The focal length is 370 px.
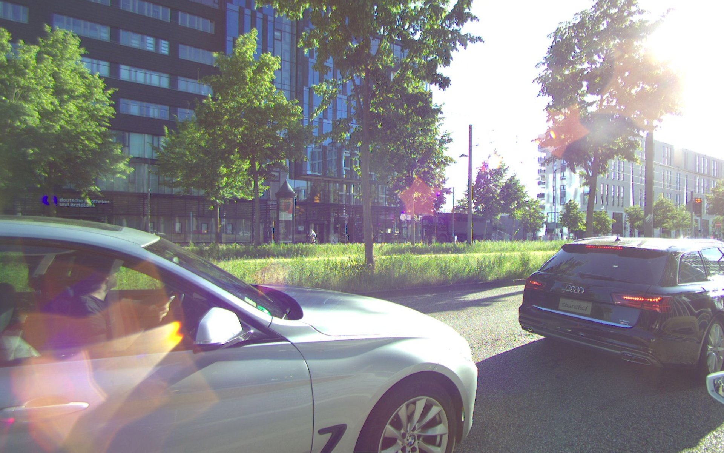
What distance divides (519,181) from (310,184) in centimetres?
3516

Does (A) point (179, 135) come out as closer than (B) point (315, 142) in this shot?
No

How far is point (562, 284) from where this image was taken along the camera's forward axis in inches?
165

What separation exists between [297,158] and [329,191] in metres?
28.2

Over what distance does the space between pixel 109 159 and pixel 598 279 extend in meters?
32.6

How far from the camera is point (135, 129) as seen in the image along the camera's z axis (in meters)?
37.8

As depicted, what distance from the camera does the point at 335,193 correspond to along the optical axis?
55.0 m

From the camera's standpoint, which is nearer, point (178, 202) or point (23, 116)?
point (23, 116)

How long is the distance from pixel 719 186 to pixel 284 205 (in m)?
62.4

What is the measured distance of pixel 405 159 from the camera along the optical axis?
2201cm

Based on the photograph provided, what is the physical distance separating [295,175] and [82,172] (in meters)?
26.2

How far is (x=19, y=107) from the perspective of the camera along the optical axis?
13.8 metres

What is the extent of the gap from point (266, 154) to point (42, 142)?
9141 mm

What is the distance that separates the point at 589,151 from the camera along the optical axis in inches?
602

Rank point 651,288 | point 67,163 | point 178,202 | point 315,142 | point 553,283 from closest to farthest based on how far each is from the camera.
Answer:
point 651,288 → point 553,283 → point 315,142 → point 67,163 → point 178,202

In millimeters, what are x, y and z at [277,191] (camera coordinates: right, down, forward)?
(-6850, -2842, 29130)

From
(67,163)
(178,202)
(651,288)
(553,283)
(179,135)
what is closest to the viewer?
(651,288)

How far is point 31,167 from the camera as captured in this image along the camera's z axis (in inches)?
954

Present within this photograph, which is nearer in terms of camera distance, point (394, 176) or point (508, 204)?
point (394, 176)

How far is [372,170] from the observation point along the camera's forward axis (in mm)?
22422

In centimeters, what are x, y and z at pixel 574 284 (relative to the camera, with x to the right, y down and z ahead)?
(234, 59, 413)

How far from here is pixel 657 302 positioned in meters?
3.69

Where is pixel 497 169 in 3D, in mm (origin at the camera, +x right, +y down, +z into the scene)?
(15237, -6565, 42654)
